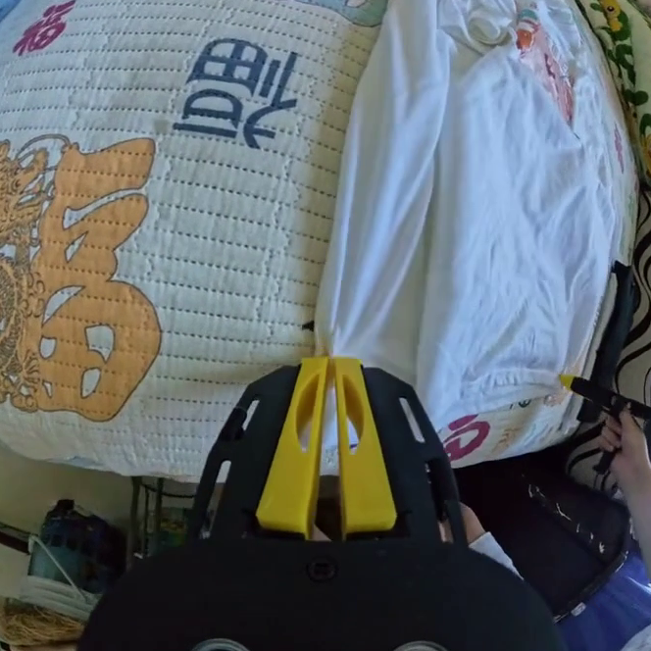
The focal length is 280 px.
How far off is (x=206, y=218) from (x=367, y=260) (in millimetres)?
87

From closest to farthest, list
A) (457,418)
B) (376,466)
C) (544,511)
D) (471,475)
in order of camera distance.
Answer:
(376,466) → (457,418) → (544,511) → (471,475)

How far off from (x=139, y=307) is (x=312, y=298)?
0.091 meters

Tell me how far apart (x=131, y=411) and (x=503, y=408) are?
0.340 metres

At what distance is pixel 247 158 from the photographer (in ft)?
0.386

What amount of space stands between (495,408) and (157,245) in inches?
12.71

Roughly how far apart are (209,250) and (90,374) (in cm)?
9.1

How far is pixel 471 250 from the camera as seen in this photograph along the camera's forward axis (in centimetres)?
17.3

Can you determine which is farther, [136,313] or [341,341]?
[341,341]

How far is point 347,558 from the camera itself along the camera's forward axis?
43 millimetres

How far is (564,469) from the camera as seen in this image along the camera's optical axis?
1.764 feet

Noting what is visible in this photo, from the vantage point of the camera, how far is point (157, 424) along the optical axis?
5.23 inches

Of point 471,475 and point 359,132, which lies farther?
point 471,475

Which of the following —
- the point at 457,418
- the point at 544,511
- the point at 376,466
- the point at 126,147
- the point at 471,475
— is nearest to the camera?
the point at 376,466

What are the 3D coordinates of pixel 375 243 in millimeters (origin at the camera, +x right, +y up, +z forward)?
(28, 47, 151)

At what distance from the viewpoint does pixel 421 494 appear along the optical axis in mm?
61

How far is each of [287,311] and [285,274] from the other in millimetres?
20

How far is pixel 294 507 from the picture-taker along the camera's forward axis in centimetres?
5.9

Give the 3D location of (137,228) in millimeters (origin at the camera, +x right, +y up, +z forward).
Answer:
(-89, 48, 109)

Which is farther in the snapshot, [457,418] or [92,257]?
[457,418]

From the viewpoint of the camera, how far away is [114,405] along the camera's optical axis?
120 mm

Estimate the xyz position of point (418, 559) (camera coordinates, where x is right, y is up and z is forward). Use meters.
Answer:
(0.019, -0.048, 0.041)

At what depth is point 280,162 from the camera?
123 mm
